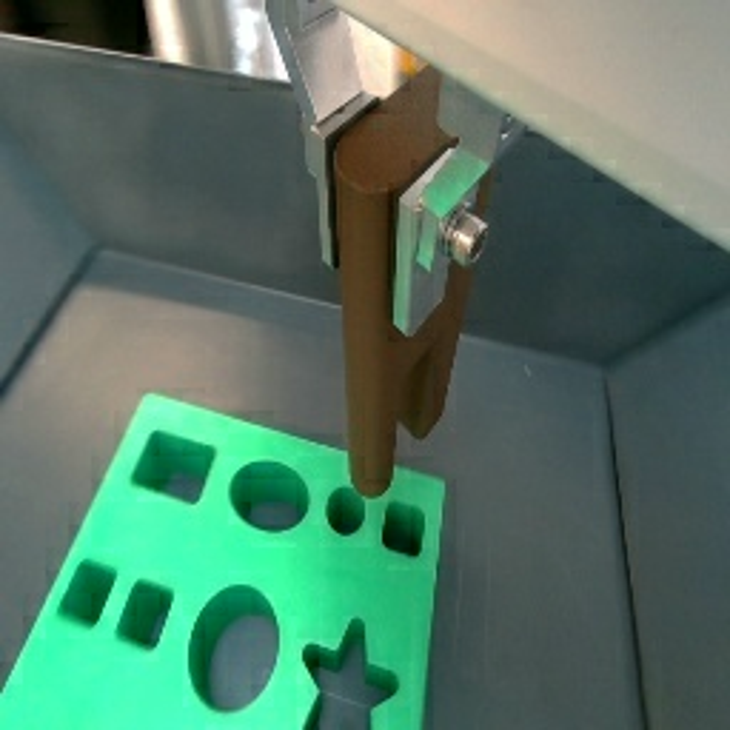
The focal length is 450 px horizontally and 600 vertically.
### What is the Euclidean distance between the surface at (571, 98) and the surface at (363, 169), in centimeters?
6.1 centimeters

### Which of the two, the surface at (52, 297) or the surface at (246, 702), is further from the camera?
The surface at (52, 297)

### Depth reading at the surface at (24, 346), in centimeters?
41.1 centimeters

### how far between the surface at (52, 297) and the surface at (32, 201)
(Unit: centimeters)
7.3 centimeters

### I need the actual distance from the surface at (246, 702) to the surface at (24, 346), not the on-screen one. (Unit: centimeters)
32.3 centimeters

### The surface at (32, 201) or the surface at (571, 98): which one is farther away from the camera?
The surface at (32, 201)

### What depth would a depth sensor at the camera report for the surface at (363, 169), in centimeters?
12.0 centimeters

### what depth is the surface at (451, 206) at
(Unit: centimeters)
11.0 centimeters

